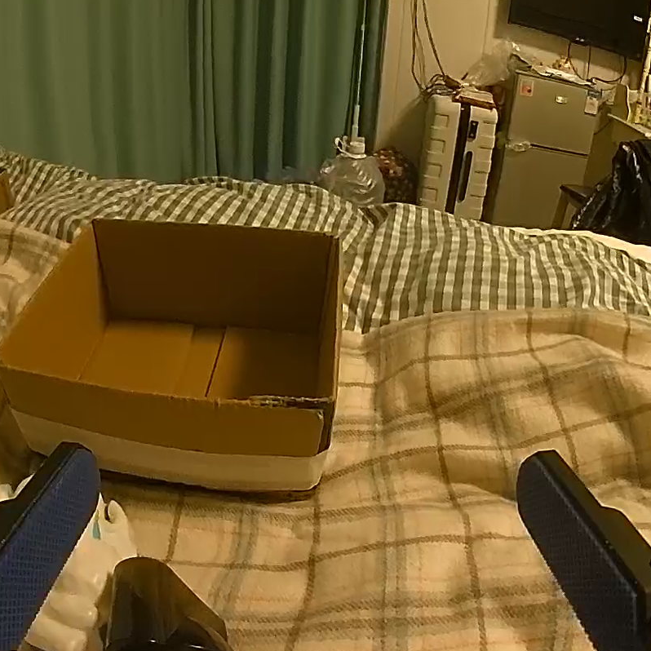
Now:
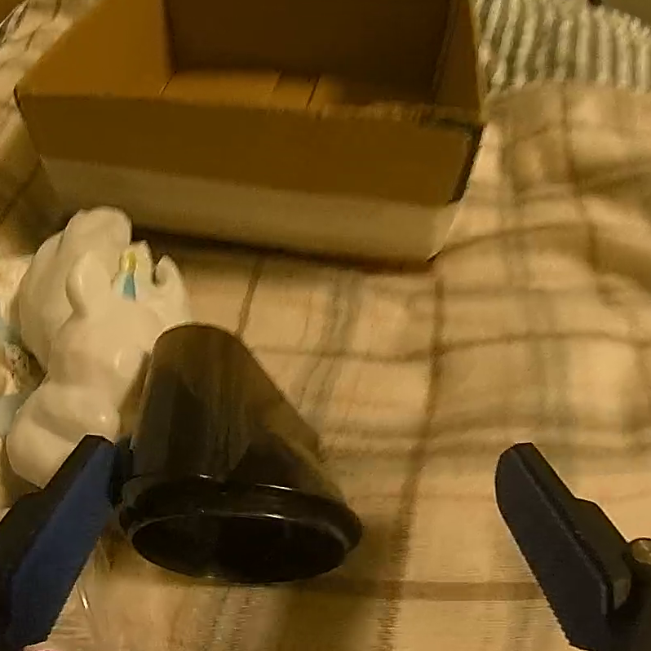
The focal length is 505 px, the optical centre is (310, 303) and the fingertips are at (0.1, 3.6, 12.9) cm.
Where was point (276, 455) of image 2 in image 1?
[195, 633]
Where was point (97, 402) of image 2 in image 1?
[85, 604]
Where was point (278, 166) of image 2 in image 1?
[191, 435]
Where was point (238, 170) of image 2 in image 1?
[162, 437]
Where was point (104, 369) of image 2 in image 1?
[88, 584]
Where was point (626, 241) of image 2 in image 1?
[471, 455]
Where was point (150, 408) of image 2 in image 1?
[117, 605]
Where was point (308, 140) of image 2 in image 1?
[211, 420]
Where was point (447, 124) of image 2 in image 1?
[307, 405]
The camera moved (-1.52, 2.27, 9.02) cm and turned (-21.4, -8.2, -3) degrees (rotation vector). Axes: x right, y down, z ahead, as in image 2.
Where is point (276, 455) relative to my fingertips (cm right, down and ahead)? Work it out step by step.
Same point in image 1: (195, 633)
Lens distortion: too large to triangulate
Estimated depth ~ 10.4 cm
Right of the camera = (x - centre x) * depth / focal length = (276 - 310) * 10.4 / 505 = -0.7 cm
Down from the camera = (y - centre y) * depth / focal length = (455 - 303) * 10.4 / 505 = 3.1 cm
Offset = (right, down, depth) - fingertips = (-0.7, 3.1, 10.4) - (0.1, 3.6, 12.9) = (-0.8, -0.5, -2.5) cm
Between the fingers? maybe
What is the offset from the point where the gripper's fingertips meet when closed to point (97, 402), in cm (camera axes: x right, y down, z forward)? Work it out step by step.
Same point in image 1: (85, 604)
Lens distortion: too large to triangulate
Estimated depth ~ 14.0 cm
Right of the camera ~ -6.4 cm
Down from the camera ~ 3.0 cm
Offset = (right, down, depth) - fingertips = (-6.4, 3.0, 14.0) - (0.1, 3.6, 12.9) = (-6.5, -0.6, 1.1) cm
Between the fingers? no
